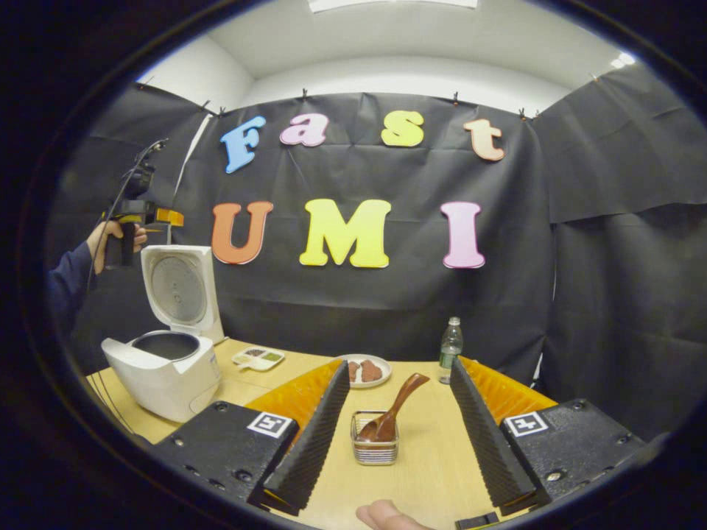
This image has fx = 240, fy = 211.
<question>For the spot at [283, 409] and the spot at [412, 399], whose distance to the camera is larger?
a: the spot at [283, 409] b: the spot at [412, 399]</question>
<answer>b</answer>
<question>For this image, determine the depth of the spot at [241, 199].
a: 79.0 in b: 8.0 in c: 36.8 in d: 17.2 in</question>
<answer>c</answer>
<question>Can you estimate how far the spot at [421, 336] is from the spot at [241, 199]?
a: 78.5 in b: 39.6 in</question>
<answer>b</answer>
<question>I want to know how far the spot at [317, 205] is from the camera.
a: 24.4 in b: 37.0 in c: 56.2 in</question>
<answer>b</answer>
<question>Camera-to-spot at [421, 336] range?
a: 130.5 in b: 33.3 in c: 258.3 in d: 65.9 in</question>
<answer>b</answer>
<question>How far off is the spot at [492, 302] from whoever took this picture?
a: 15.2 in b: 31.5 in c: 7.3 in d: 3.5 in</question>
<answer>b</answer>
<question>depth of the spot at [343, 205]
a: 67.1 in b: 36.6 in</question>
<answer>b</answer>
